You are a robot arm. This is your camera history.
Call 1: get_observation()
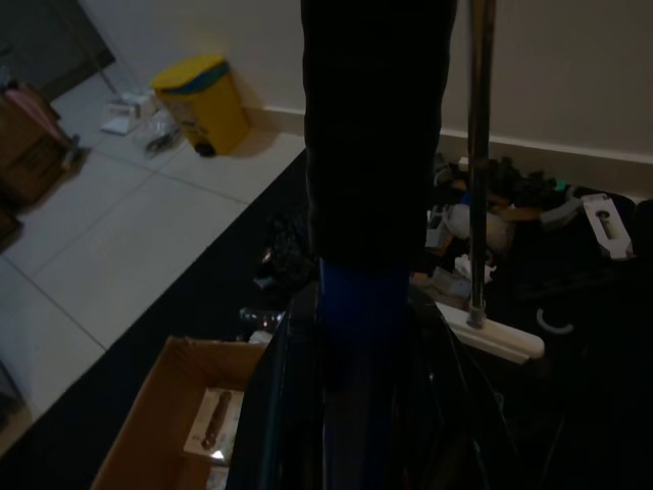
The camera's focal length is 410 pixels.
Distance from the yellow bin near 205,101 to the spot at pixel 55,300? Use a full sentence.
Between the spot at pixel 55,300 and the yellow bin near 205,101, the distance is 64.2cm.
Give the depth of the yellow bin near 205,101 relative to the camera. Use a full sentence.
The distance between the camera and the yellow bin near 205,101 comes out to 112.1cm.
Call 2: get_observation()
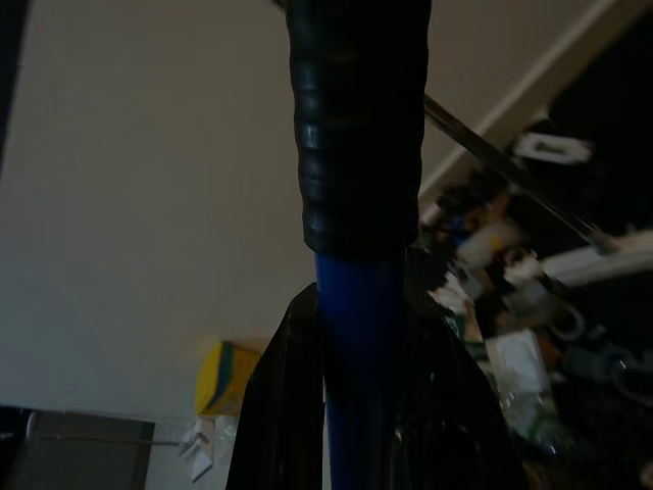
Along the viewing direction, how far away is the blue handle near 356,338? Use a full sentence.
The distance between the lens and the blue handle near 356,338 is 8.0cm.
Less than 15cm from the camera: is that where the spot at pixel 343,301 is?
yes
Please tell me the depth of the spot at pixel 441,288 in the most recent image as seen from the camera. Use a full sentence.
The depth of the spot at pixel 441,288 in the most recent image is 85.6cm.
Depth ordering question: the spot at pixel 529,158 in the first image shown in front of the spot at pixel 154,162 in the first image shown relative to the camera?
yes
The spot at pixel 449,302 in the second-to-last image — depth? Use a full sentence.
The distance between the camera and the spot at pixel 449,302 in the second-to-last image comes out to 66.4cm.
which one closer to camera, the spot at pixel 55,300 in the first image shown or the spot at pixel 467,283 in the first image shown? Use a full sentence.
Out of the spot at pixel 55,300 in the first image shown and the spot at pixel 467,283 in the first image shown, closest to the camera is the spot at pixel 467,283 in the first image shown.
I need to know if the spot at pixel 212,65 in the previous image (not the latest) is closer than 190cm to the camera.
yes
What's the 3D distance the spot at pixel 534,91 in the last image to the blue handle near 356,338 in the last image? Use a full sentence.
A string stretched from the spot at pixel 534,91 in the last image to the blue handle near 356,338 in the last image would measure 90.4cm.
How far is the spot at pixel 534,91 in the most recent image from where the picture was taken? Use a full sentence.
The camera is separated from the spot at pixel 534,91 in the most recent image by 81.1cm.
